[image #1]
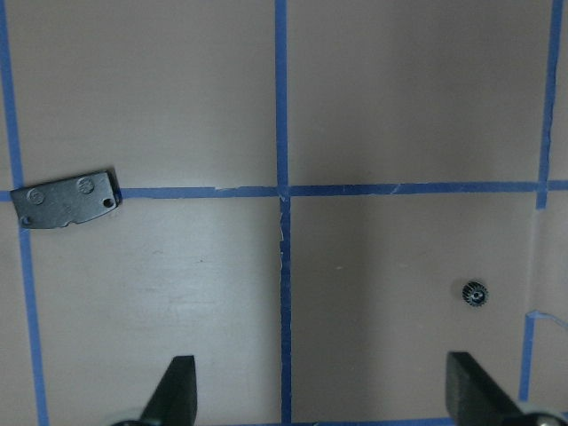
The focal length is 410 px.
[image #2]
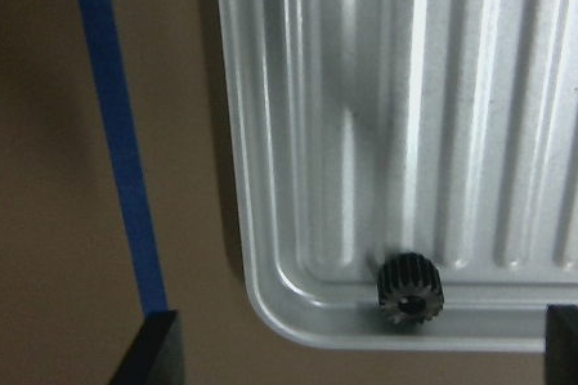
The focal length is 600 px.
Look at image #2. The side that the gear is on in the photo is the right.
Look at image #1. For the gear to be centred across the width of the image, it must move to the left.
